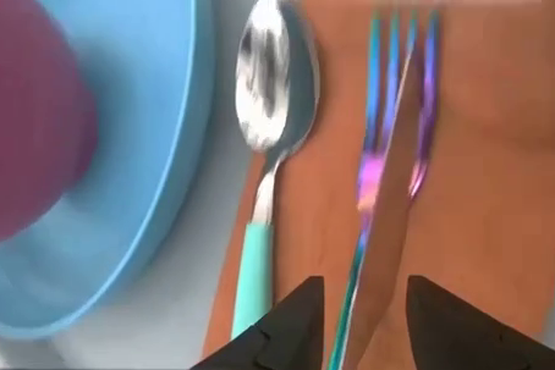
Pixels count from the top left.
fingertip-to-shiny knife blade located at column 378, row 232 distance ... 1.2 inches.
fingertips → the iridescent fork located at column 394, row 56 ... 3.2 inches.
the teal-handled spoon located at column 268, row 110 lateral displacement relative to the gripper ... Left: 1.3 inches.
the teal-handled spoon located at column 268, row 110 depth (from camera) ... 6.0 inches.
the teal-handled spoon located at column 268, row 110 above/below tool axis (wrist cam) ... Up: 1.7 inches.
